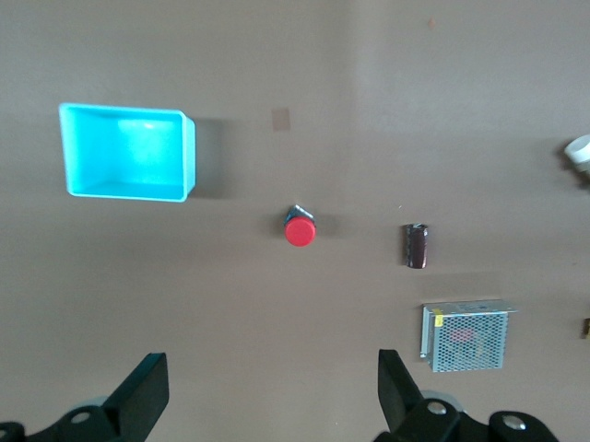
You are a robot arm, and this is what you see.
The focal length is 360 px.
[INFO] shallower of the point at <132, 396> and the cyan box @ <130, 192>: The point at <132, 396>
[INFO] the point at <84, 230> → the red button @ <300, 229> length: 32.2 cm
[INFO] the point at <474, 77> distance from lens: 47.9 cm
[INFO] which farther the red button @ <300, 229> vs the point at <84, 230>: The point at <84, 230>
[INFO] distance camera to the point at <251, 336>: 56.7 cm
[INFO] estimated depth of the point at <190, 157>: 46.1 cm
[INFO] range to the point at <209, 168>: 50.2 cm
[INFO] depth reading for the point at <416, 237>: 50.8 cm
